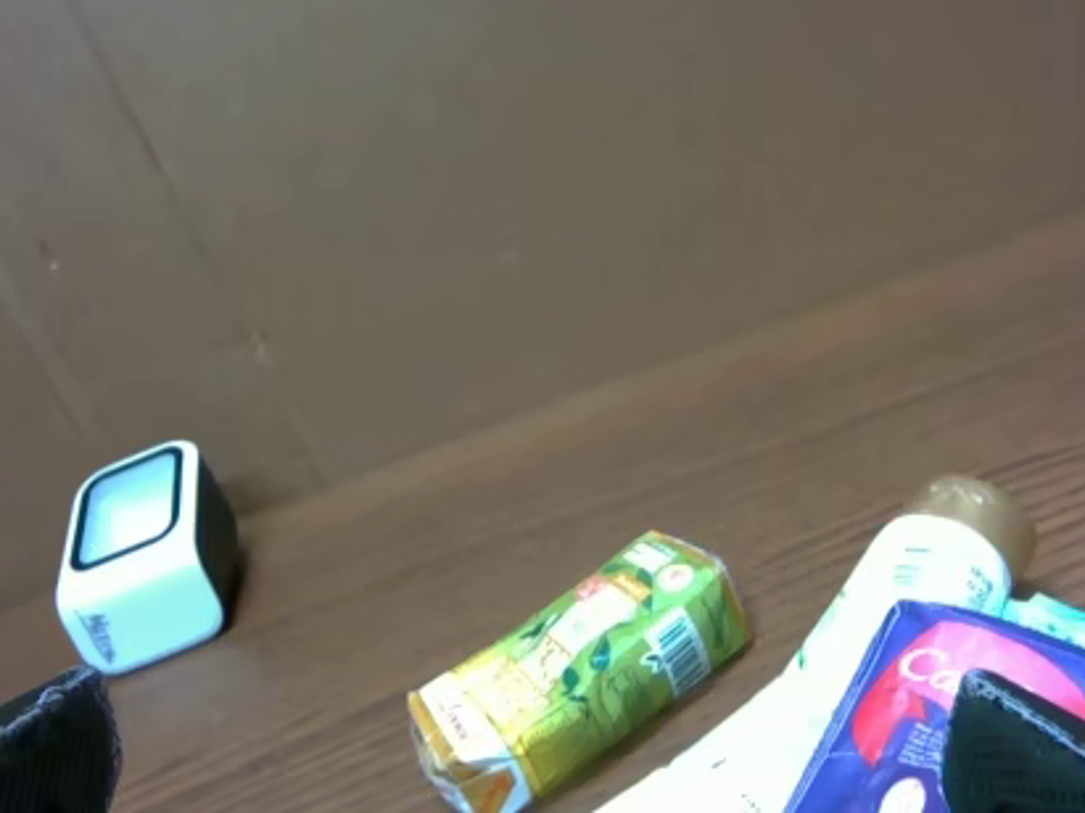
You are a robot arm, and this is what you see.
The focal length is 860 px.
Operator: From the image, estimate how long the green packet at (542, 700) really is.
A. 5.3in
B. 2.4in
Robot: A.
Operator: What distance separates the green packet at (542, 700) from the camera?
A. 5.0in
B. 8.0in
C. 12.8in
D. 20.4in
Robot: C.
